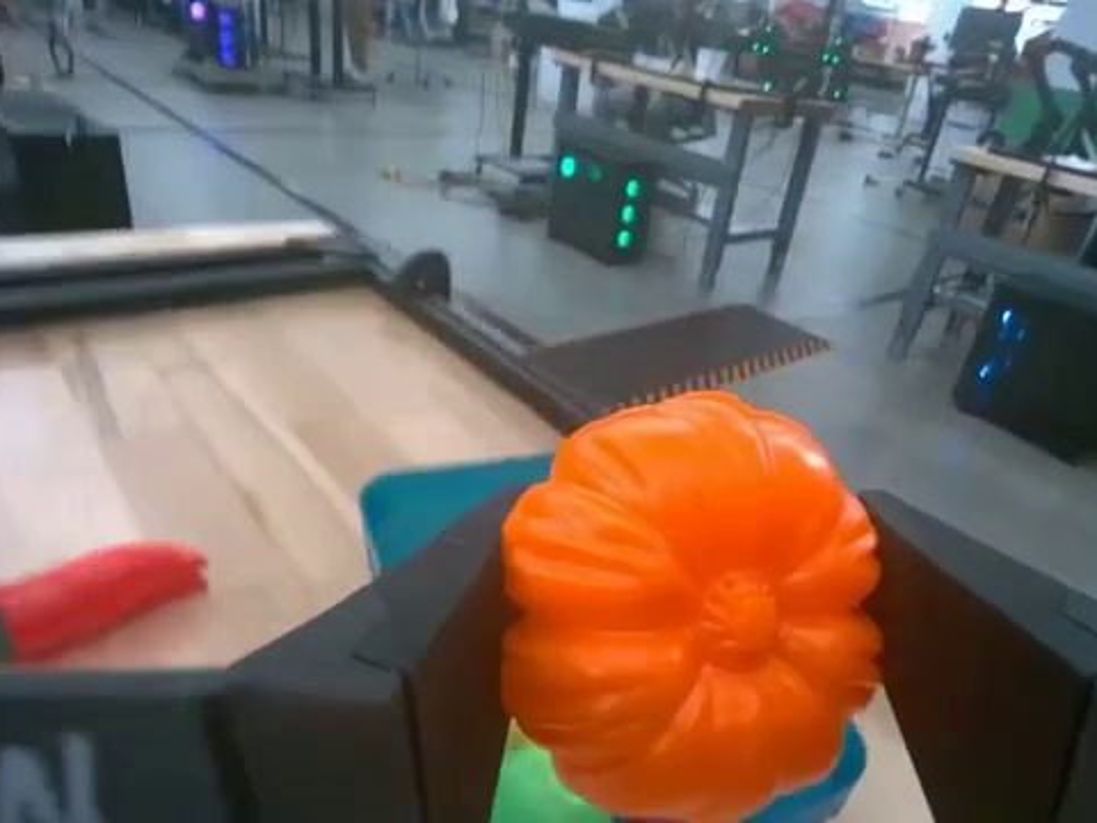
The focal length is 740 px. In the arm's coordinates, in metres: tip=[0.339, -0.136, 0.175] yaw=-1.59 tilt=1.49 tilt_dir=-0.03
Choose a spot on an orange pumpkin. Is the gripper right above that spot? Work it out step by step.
Orange pumpkin: pixel (693, 606)
Going straight down, the gripper lands at: (678, 531)
Offset right in the picture: about -0.002 m
Offset up in the picture: about -0.026 m
Picture right, in the arm's axes = (cos(yaw), sin(yaw)) = (cos(-1.59), sin(-1.59)) = (-0.019, -1.000)
Picture up, in the arm's axes = (-sin(yaw), cos(yaw)) = (1.000, -0.019)
Move = offset right * picture right + offset up * picture up = -0.002 * (-0.019, -1.000) + (-0.026) * (1.000, -0.019) = (-0.026, 0.002) m
New position = tip + move = (0.339, -0.136) + (-0.026, 0.002) = (0.313, -0.134) m
Distance to move = sqrt((-0.026)^2 + 0.002^2) = 0.026 m
Lined up (within 0.02 m)? 0.026 >= 0.02, so no
